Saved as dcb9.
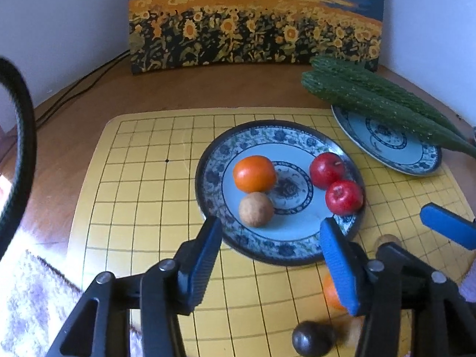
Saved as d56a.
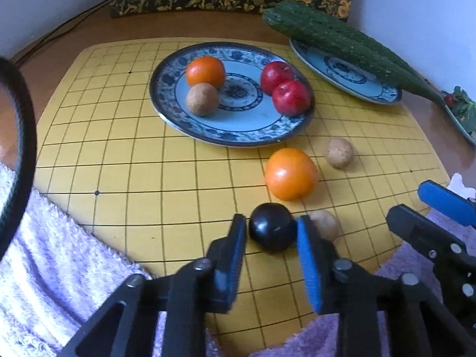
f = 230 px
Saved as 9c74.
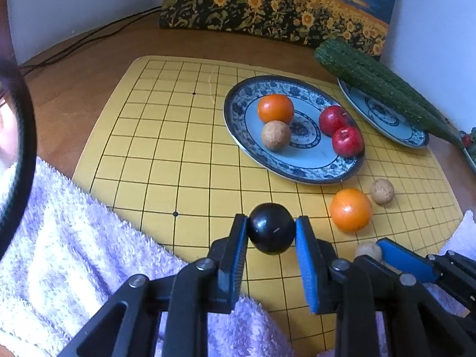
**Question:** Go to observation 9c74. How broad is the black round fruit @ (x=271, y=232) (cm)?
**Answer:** 2.5 centimeters.

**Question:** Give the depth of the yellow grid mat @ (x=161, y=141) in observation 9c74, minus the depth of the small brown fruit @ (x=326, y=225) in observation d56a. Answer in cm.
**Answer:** 4.9 centimeters.

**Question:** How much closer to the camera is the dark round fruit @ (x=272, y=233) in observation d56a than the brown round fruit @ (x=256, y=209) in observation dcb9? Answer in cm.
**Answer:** 4.4 centimeters.

